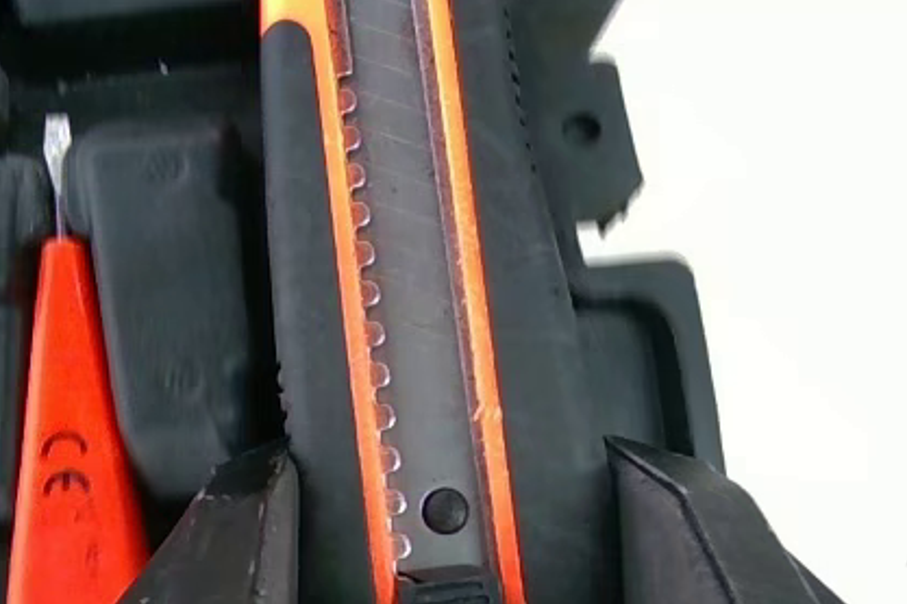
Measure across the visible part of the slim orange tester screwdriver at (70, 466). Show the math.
Physical span ≈ 1.3 cm
Edges: (22, 463), (129, 471)
Span in pixels = √((129 - 22)² + (471 - 463)²) = 107 px
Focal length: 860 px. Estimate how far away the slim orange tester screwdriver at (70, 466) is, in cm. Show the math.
Depth = focal length · physical span / span in pixels = 860 · 1.3 / 107 = 10.4 cm
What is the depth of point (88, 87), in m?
0.125
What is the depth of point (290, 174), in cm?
10.1
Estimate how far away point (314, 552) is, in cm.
9.6
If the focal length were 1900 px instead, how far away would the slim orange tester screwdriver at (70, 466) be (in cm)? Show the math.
Depth = focal length · physical span / span in pixels = 1900 · 1.3 / 107 = 23.1 cm
